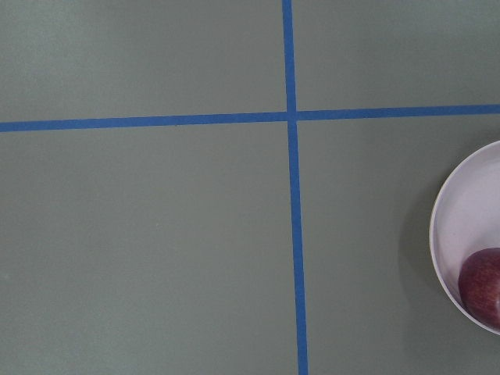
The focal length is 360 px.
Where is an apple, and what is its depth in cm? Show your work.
Pixel: (484, 285)
Opposite edges: (478, 251), (478, 320)
Apparent size = 320 - 251 = 69 px
Physical size ≈ 6.5 cm
Depth = focal length · physical size / apparent size = 360 · 6.5 / 69 = 33.9 cm
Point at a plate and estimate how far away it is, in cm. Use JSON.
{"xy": [461, 212], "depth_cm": 37.6}
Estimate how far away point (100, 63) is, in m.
0.385
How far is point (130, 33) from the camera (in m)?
0.387
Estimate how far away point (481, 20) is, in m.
0.389
